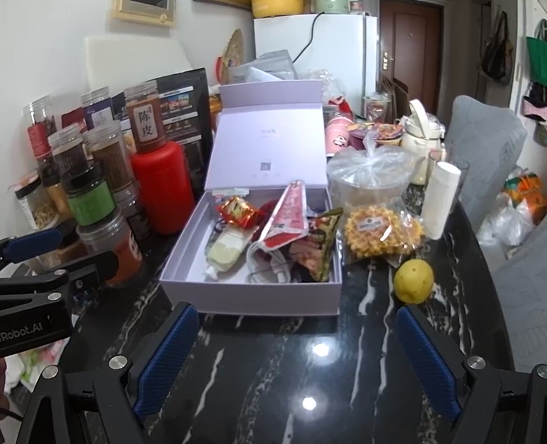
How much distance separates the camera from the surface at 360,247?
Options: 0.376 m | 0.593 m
0.376 m
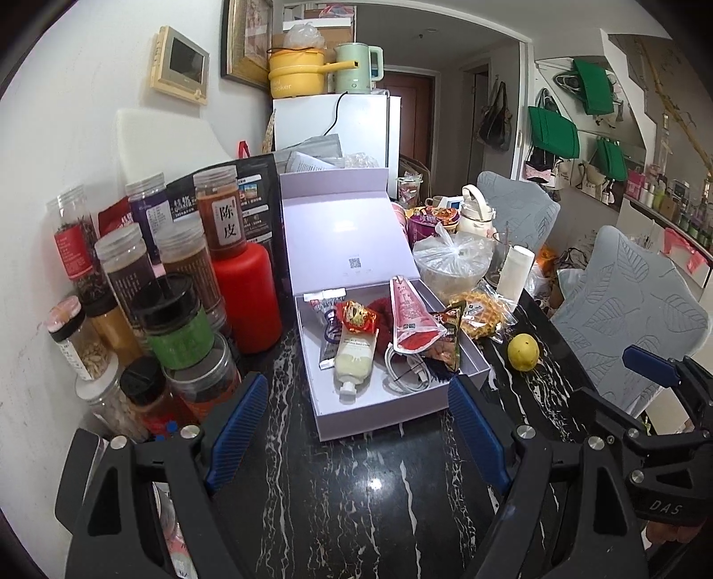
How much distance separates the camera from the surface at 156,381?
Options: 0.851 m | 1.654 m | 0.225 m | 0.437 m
0.225 m
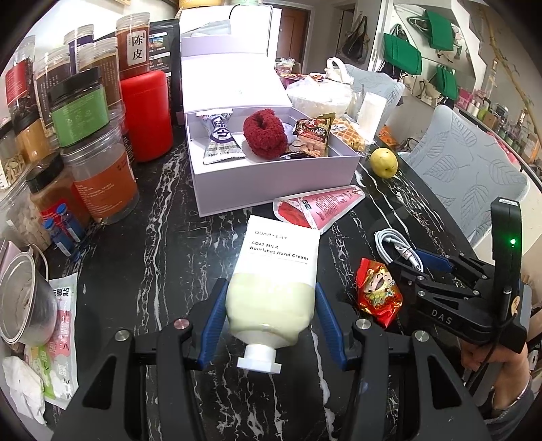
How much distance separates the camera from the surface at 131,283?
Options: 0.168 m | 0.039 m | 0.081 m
0.168 m
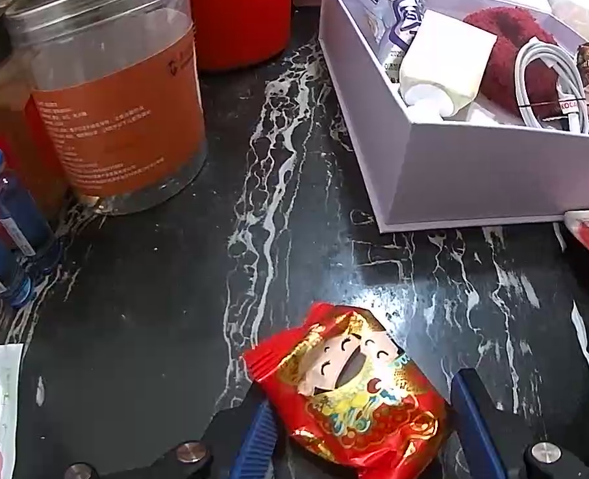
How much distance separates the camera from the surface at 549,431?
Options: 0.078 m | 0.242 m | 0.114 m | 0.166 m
0.114 m
